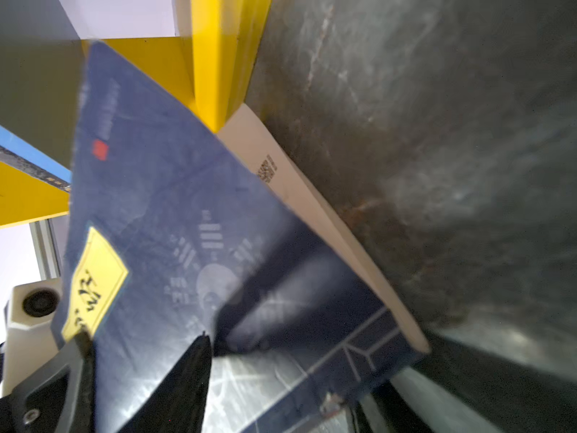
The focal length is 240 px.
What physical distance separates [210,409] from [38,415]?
4.86 inches

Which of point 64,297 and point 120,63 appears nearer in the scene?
point 120,63

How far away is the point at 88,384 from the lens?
0.12 m

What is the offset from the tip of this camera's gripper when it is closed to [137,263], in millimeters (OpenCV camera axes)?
(-58, -29, 5)

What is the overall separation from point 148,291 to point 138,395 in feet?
0.17

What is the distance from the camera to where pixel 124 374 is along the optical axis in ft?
0.38

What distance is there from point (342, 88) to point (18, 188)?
35.0 centimetres

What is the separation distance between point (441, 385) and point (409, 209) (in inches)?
1.83

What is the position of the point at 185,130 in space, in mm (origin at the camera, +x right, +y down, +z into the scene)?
(-32, -25, 74)

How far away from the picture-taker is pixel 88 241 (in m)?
0.11

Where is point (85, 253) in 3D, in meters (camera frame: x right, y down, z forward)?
(-0.102, 0.017, 0.117)

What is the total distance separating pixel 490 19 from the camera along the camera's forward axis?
0.04m

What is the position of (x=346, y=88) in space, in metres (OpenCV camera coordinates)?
(0.017, -0.036, 0.073)

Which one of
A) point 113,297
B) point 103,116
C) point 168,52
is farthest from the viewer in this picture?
point 168,52

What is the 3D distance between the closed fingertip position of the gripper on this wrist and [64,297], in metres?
0.14

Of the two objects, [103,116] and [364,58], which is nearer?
[364,58]

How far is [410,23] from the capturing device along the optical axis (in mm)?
51

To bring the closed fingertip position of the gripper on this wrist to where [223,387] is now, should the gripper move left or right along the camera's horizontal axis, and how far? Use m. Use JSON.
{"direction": "left", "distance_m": 0.018}

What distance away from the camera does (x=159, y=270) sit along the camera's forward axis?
9.5cm

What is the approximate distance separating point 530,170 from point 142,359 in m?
0.14

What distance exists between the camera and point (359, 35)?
2.51 inches

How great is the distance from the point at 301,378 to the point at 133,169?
3.50 inches

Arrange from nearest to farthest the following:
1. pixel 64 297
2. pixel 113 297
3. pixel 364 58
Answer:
pixel 364 58
pixel 113 297
pixel 64 297

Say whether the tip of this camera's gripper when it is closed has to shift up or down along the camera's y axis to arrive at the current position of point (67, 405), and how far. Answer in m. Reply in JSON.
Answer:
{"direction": "down", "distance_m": 0.044}

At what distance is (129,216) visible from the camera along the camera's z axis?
0.10 metres

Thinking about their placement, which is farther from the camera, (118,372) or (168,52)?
(168,52)

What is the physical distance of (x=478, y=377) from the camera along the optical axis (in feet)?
0.20
